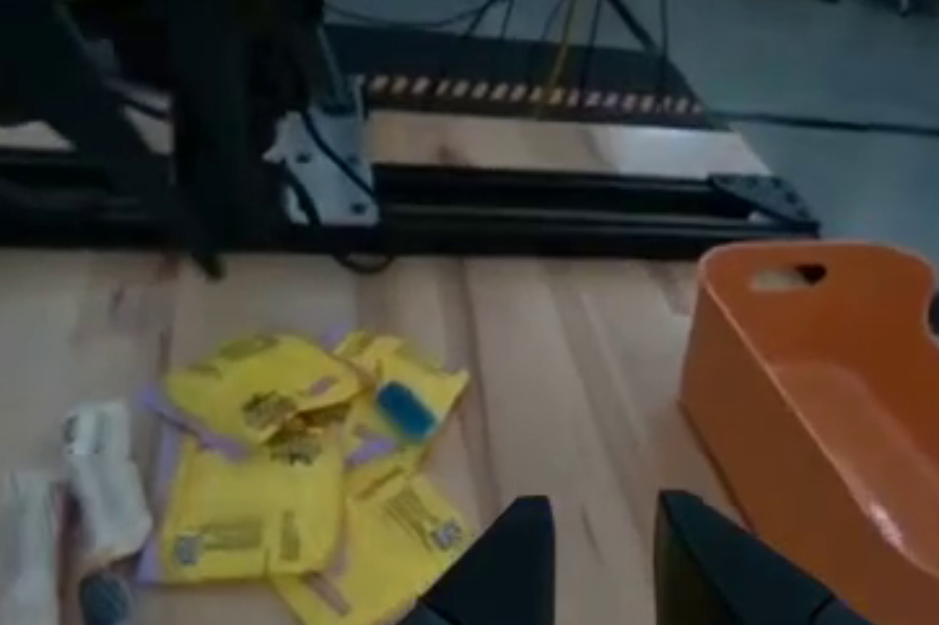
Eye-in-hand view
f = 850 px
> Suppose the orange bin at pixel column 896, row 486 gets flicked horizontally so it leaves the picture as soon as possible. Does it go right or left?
Right.
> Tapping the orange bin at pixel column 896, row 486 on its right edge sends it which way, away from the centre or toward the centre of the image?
Toward the centre.
